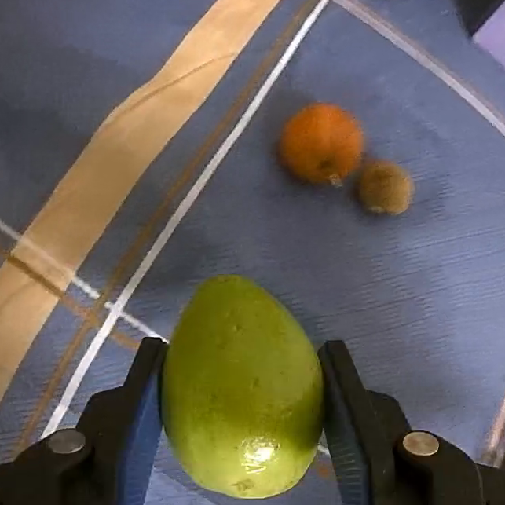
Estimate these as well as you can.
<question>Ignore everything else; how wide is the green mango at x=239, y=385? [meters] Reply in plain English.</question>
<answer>That'd be about 0.033 m.</answer>
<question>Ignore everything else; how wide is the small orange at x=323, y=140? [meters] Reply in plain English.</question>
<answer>That'd be about 0.035 m.</answer>
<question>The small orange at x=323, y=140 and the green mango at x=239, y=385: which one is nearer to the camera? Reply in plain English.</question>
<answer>That's the green mango.</answer>
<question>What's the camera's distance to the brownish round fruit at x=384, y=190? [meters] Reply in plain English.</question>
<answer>I'd estimate 0.207 m.</answer>
